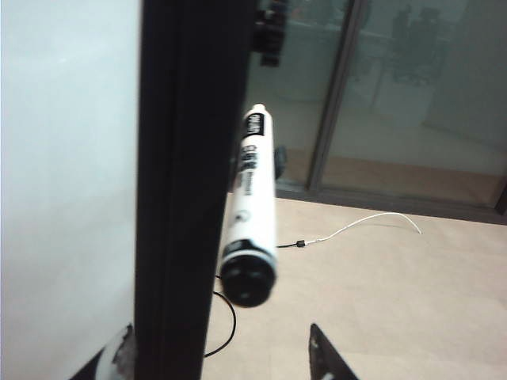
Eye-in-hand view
To be level with the pen at x=253, y=214, the gripper must still advance 2.0 cm.
